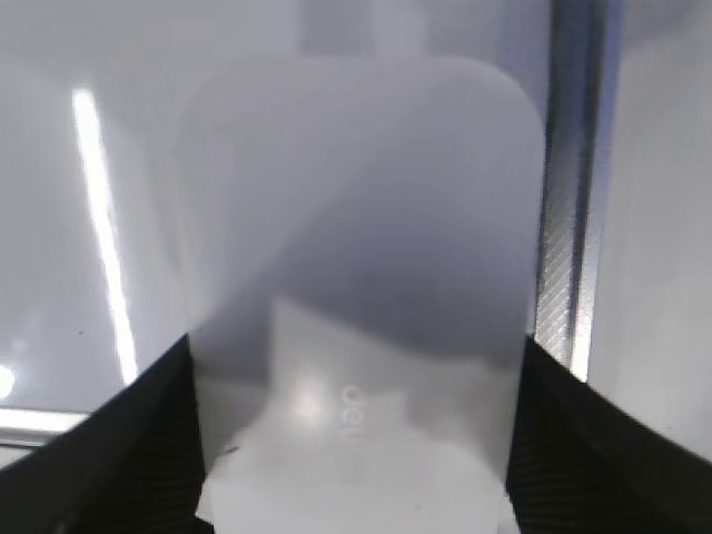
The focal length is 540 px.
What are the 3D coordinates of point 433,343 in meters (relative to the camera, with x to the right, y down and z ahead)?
(0.013, 0.017, 0.097)

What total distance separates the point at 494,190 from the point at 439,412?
0.042 metres

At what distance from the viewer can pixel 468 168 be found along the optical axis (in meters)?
0.089

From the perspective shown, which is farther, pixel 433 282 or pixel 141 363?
pixel 141 363

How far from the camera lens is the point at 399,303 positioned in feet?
0.308

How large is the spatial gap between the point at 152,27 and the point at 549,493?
0.574 feet

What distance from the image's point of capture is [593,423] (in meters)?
0.081

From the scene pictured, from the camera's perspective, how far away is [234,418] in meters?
0.102

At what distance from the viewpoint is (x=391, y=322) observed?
95 millimetres

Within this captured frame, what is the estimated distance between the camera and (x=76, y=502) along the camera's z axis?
0.062 metres

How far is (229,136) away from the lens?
88mm

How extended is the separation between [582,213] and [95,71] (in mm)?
170

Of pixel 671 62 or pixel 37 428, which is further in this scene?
pixel 37 428

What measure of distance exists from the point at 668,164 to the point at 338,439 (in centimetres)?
14.0

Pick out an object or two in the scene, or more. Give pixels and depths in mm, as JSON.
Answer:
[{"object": "eraser", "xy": [356, 201], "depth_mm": 90}]

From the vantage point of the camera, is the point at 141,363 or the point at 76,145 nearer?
the point at 76,145

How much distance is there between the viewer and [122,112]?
192 mm

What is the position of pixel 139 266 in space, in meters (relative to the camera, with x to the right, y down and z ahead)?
(-0.085, 0.008, 0.213)
